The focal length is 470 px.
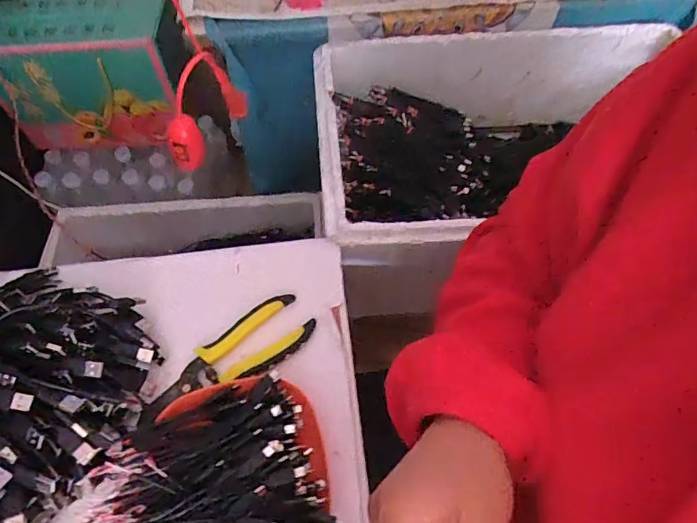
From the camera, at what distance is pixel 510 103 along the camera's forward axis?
2.507 ft

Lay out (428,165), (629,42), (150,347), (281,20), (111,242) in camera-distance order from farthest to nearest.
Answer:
(111,242), (629,42), (281,20), (428,165), (150,347)

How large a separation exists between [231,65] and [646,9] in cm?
58.3

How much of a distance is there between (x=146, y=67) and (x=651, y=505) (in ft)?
2.788

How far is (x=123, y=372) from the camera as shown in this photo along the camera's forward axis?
1.271ft

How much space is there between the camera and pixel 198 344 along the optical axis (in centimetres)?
44.3

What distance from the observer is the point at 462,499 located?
0.857 feet

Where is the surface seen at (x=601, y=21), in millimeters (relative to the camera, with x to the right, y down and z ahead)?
(354, -338, 677)

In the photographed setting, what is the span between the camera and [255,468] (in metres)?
0.334

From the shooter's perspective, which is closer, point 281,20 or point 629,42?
point 281,20

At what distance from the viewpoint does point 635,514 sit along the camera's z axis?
219mm

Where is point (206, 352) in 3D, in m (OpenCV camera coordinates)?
(-0.129, 0.082, 0.425)

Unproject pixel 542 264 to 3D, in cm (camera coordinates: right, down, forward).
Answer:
(12.5, 0.1, 31.4)

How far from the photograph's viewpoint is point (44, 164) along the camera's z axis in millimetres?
880

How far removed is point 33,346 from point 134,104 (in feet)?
1.964

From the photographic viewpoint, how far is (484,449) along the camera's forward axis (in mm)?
274

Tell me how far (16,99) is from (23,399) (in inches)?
26.42

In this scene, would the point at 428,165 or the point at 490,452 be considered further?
the point at 428,165

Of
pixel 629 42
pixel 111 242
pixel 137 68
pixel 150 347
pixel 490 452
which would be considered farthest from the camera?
pixel 111 242

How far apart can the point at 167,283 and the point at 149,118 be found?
52.8 cm

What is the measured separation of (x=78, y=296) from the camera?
42.4 centimetres

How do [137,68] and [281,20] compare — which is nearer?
[281,20]

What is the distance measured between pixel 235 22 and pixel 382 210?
12.74 inches
